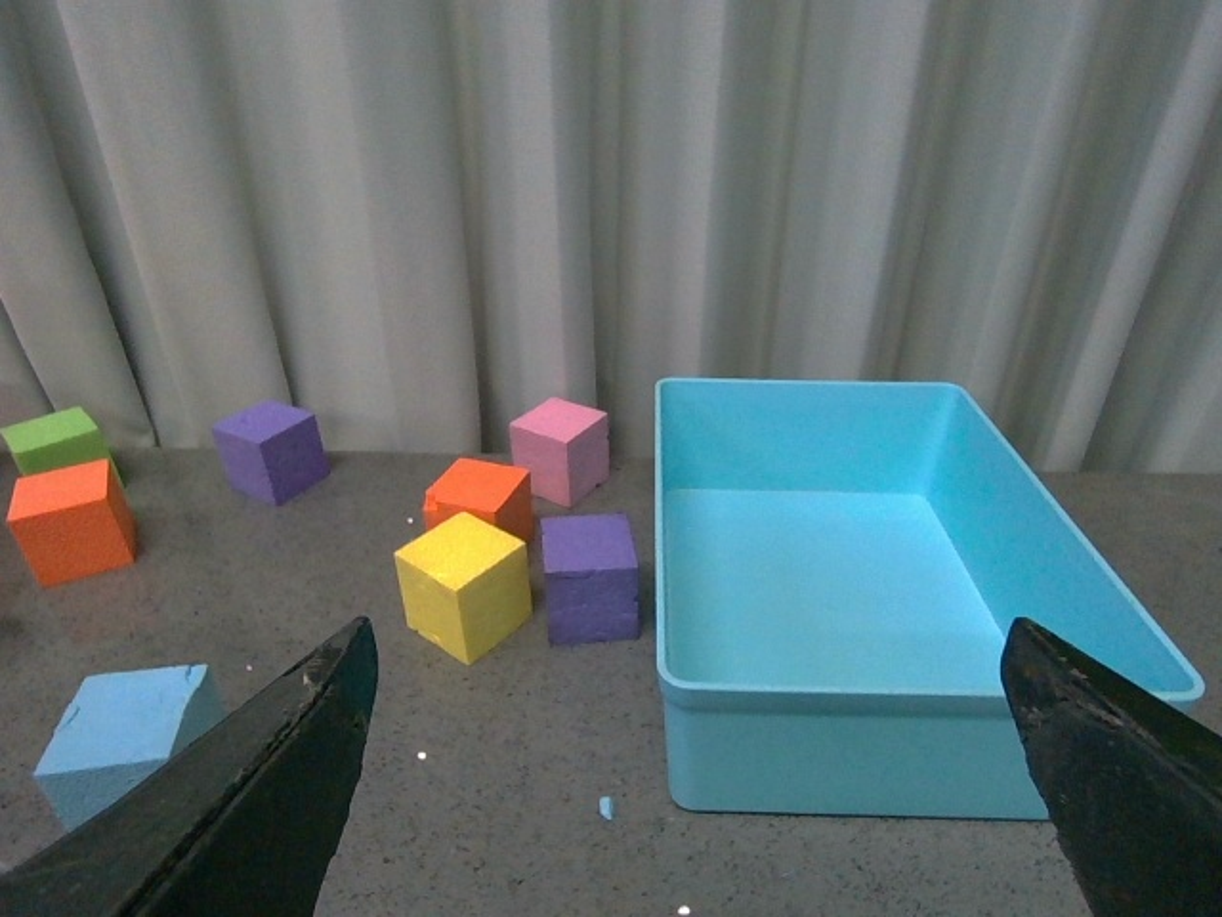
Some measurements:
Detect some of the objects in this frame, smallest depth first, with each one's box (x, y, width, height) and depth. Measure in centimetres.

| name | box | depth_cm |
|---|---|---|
| light blue cube | [34, 665, 191, 166] | 35.7 |
| yellow cube | [395, 512, 138, 153] | 44.6 |
| purple cube | [540, 514, 102, 130] | 46.6 |
| orange cube | [8, 458, 128, 128] | 53.0 |
| orange cube | [424, 458, 111, 85] | 53.4 |
| light blue bin | [657, 378, 546, 442] | 55.2 |
| green cube | [0, 407, 111, 67] | 60.3 |
| gray curtain | [0, 0, 1222, 472] | 60.5 |
| pink cube | [510, 397, 99, 111] | 60.6 |
| purple cube | [214, 401, 116, 105] | 61.7 |

